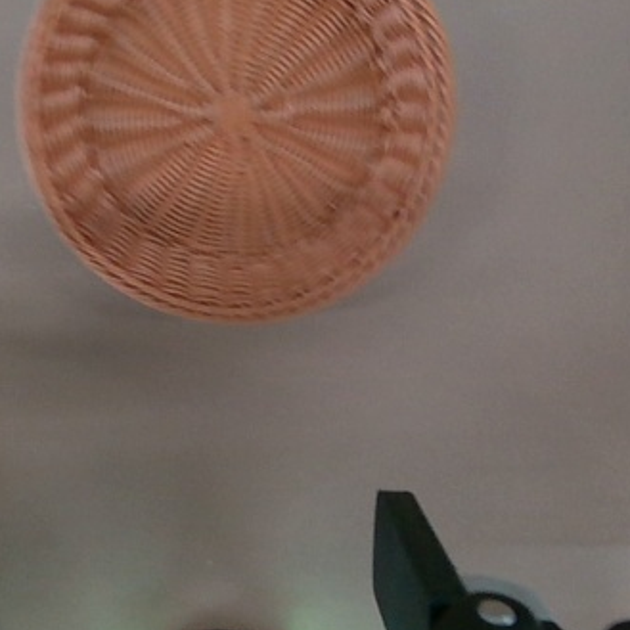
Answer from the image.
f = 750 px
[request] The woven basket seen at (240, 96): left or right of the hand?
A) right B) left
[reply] A
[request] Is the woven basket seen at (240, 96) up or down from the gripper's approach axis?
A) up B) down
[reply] A
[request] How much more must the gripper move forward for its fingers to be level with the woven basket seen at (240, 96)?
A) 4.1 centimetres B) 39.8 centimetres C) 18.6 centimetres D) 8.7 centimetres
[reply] B
